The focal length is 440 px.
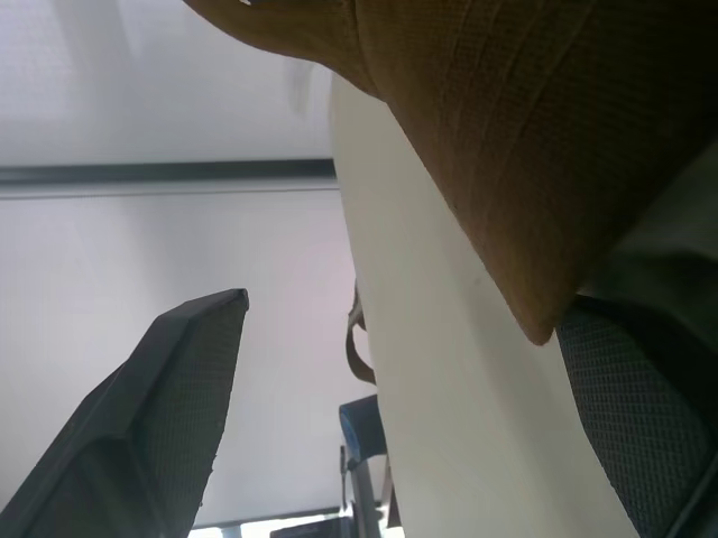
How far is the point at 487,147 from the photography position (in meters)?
0.077

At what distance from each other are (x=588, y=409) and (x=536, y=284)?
0.084 feet

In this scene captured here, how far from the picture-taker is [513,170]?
0.245 ft

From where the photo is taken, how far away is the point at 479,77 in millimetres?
74

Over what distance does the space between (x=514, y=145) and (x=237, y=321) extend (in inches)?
2.61

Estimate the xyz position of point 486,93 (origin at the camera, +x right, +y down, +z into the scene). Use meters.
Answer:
(0.021, -0.029, 0.073)

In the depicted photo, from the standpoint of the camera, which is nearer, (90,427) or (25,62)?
(90,427)

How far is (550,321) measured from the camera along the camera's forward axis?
84 mm

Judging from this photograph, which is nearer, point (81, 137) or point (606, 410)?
point (606, 410)

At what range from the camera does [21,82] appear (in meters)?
0.727

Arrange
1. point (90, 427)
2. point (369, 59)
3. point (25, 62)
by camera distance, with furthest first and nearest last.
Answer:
point (25, 62), point (369, 59), point (90, 427)

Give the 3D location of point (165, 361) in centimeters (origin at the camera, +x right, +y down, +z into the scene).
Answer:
(-2.9, 1.4, 6.7)

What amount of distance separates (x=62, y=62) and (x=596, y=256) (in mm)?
902

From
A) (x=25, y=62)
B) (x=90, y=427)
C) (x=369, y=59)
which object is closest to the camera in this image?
(x=90, y=427)

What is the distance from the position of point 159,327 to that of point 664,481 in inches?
3.26

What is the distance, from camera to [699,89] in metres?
0.061

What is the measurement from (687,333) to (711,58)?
0.137 ft

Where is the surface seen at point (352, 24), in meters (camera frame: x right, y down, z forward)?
(-0.001, -0.068, 0.121)

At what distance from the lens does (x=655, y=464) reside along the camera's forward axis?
2.61 inches

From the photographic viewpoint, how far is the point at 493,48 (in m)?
0.071

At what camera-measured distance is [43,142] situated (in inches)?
30.84

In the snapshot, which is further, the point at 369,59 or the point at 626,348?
the point at 369,59
